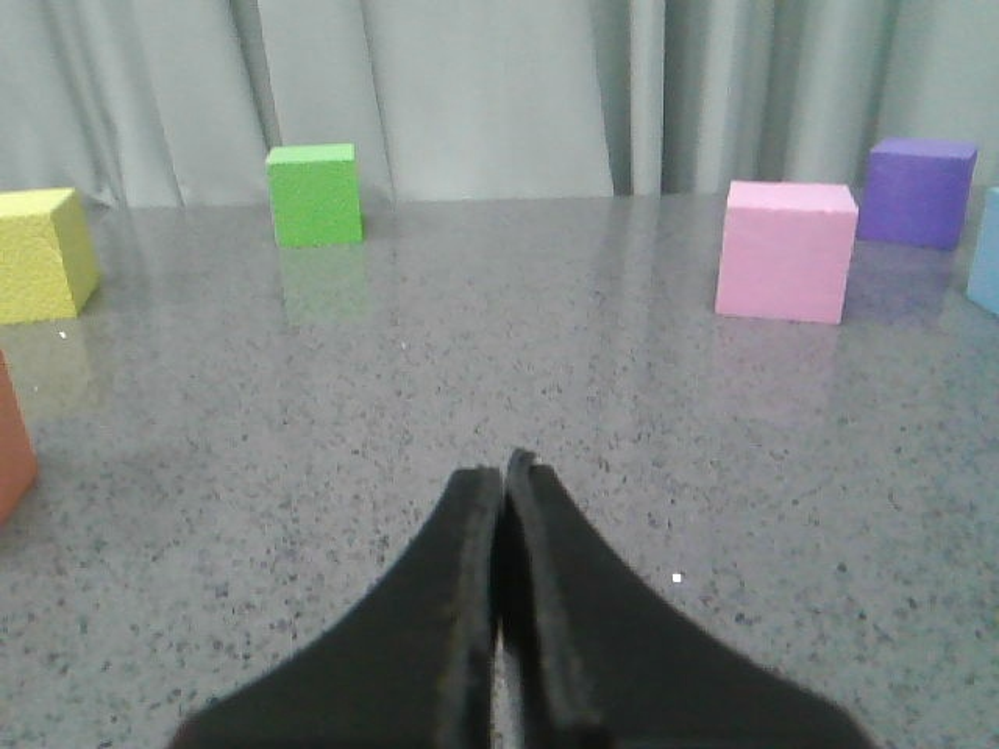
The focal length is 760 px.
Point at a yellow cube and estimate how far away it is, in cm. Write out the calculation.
Location: (50, 273)
Edge pixels: (49, 189), (49, 319)
Apparent size = 319 - 189 = 130 px
Physical size ≈ 7.9 cm
Distance from the camera = focal length * physical size / apparent size = 760 * 7.9 / 130 = 46.2 cm
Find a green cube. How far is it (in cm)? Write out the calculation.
Location: (314, 178)
Edge pixels: (272, 198), (358, 191)
Apparent size = sqrt((358 - 272)^2 + (198 - 191)^2) = 86 px
Physical size ≈ 5.9 cm
Distance from the camera = focal length * physical size / apparent size = 760 * 5.9 / 86 = 52.1 cm
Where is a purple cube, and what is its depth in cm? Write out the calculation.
Location: (917, 188)
Edge pixels: (910, 243), (923, 139)
Apparent size = sqrt((923 - 910)^2 + (243 - 139)^2) = 105 px
Physical size ≈ 7.3 cm
Distance from the camera = focal length * physical size / apparent size = 760 * 7.3 / 105 = 52.8 cm
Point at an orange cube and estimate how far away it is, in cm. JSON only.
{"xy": [19, 467], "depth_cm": 28.0}
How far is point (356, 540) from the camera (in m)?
0.251
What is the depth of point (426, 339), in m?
0.399
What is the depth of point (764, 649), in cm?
20.6
